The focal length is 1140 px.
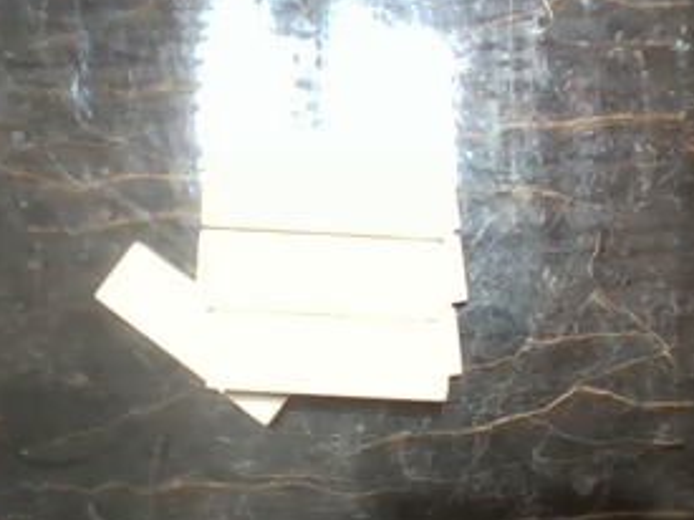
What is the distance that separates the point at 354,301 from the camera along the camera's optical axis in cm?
35.2

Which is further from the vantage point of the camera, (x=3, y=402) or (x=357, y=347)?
(x=3, y=402)

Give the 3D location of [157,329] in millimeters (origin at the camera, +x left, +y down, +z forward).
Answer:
(66, 24, 397)

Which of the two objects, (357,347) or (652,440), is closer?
(357,347)

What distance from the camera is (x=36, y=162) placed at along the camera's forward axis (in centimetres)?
42.8

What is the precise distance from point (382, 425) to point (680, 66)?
0.564 ft

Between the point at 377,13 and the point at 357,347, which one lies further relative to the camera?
the point at 377,13

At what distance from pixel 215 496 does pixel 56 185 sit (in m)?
0.130

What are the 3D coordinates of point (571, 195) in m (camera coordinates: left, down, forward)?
(-0.083, -0.024, 0.423)

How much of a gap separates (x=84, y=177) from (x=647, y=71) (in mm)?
211

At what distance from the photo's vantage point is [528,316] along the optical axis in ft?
1.385

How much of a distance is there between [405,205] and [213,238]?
0.197 feet

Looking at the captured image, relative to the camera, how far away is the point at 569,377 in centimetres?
42.2

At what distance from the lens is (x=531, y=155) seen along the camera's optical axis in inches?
16.67

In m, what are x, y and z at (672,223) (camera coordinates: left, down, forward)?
(-0.120, -0.013, 0.422)

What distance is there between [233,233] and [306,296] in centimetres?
3.0

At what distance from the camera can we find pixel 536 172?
16.66 inches

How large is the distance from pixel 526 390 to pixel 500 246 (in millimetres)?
54

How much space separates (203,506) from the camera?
424 millimetres

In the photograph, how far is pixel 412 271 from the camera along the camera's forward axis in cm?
35.2

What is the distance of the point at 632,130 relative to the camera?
0.423m
